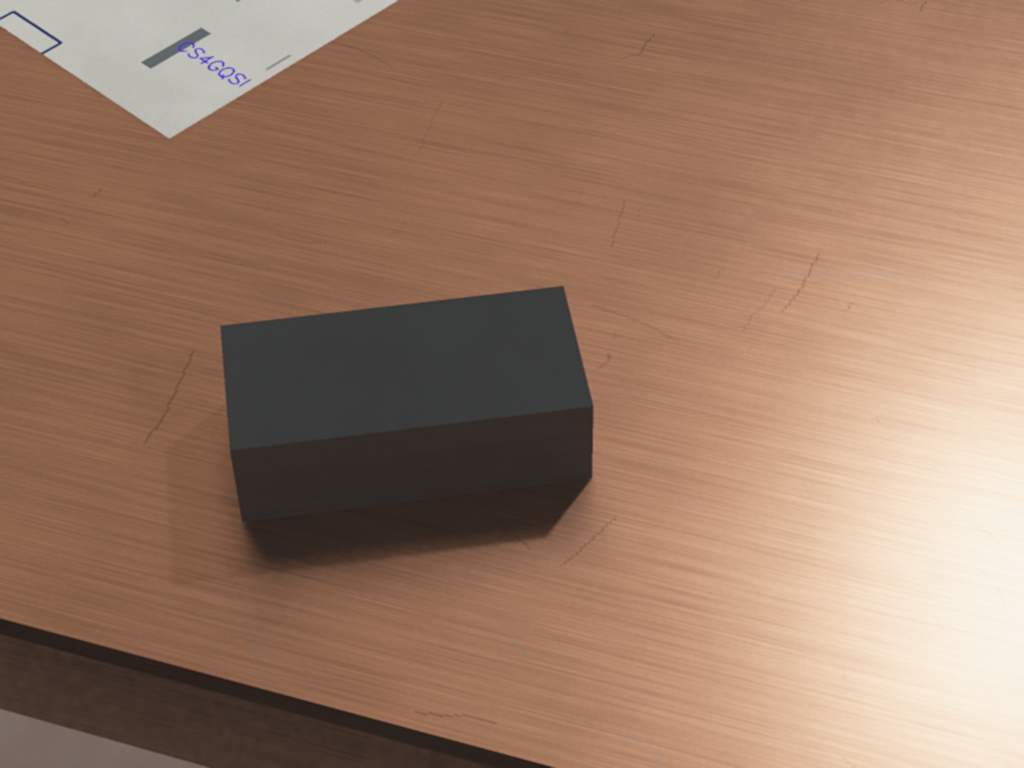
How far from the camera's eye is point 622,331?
1.407 feet

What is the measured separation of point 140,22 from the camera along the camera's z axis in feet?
1.662

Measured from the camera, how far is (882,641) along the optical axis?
1.222ft

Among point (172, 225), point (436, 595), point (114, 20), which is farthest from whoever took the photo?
point (114, 20)

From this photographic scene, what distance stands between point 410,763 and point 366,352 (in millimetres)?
80

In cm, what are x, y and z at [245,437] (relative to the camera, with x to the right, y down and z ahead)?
(-4.9, 1.0, 38.2)

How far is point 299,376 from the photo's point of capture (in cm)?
39.3

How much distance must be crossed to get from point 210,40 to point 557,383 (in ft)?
0.527

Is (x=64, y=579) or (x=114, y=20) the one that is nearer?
(x=64, y=579)

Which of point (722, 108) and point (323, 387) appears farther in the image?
point (722, 108)

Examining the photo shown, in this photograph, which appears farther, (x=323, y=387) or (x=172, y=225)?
(x=172, y=225)

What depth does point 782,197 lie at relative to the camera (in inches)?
18.02

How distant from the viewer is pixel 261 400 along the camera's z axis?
389 millimetres

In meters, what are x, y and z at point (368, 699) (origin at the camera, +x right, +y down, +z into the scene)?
(-0.025, 0.056, 0.365)

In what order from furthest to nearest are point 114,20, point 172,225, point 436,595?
point 114,20 > point 172,225 > point 436,595

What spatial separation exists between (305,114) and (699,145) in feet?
0.301

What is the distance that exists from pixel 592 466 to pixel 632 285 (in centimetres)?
5.5

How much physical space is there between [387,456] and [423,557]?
0.066 ft

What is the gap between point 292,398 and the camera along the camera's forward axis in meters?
0.389

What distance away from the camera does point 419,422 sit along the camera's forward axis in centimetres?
38.4

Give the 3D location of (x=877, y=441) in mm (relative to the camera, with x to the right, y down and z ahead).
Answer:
(72, 11, 406)

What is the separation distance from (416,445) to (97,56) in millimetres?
165

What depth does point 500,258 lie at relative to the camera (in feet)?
1.461
